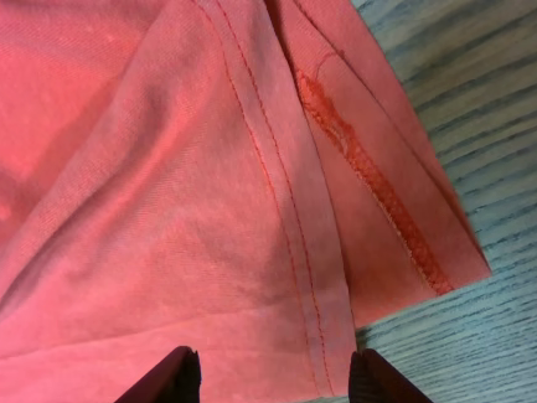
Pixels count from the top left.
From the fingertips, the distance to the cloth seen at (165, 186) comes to 84 mm.
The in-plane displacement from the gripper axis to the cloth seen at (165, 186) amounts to 41 mm left and 20 mm up.
